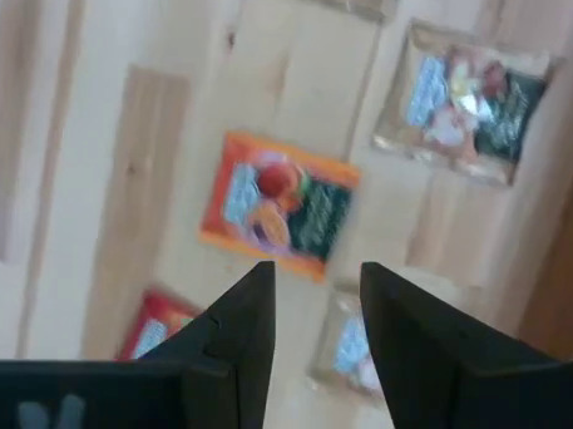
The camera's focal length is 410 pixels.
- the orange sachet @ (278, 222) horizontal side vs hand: Left
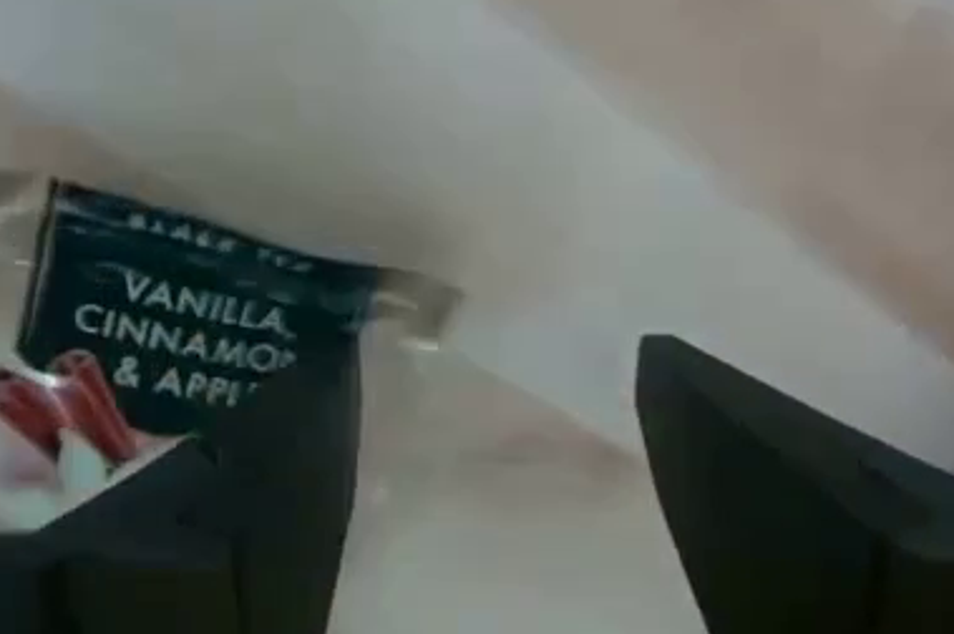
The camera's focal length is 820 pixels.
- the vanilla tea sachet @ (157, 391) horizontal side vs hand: Left
